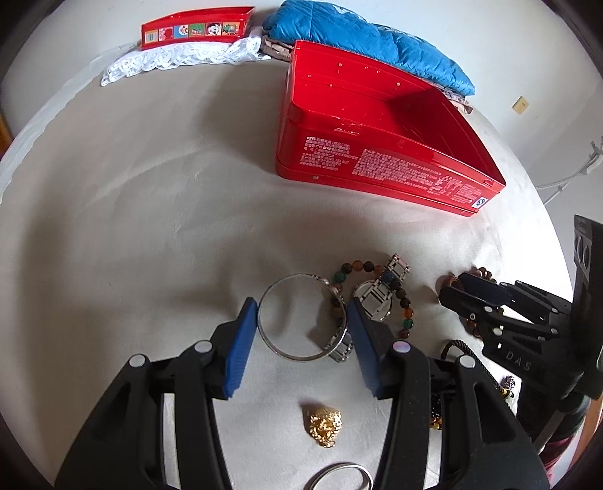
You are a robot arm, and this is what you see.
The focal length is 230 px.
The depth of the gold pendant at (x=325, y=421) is 11.0 cm.
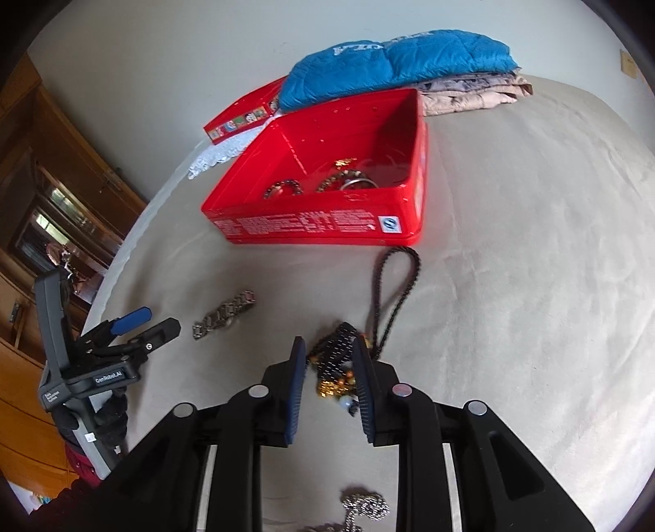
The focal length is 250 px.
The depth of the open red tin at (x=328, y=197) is 19.2 cm.
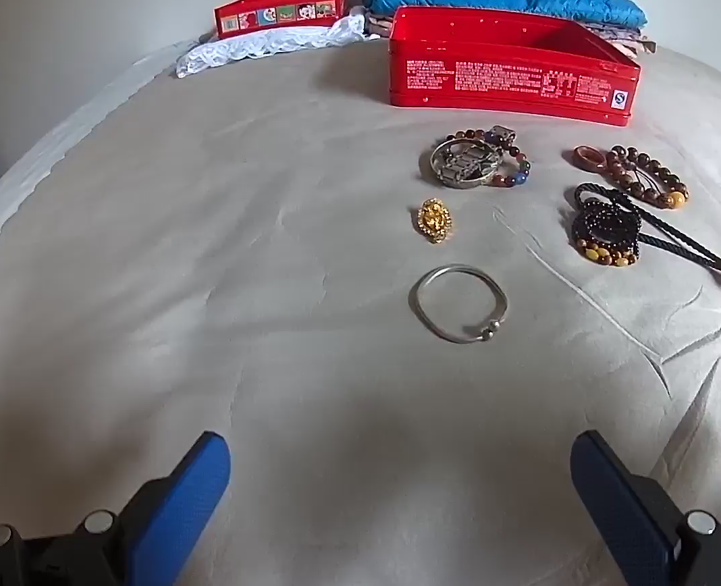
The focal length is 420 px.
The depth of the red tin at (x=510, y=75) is 32.5 cm.
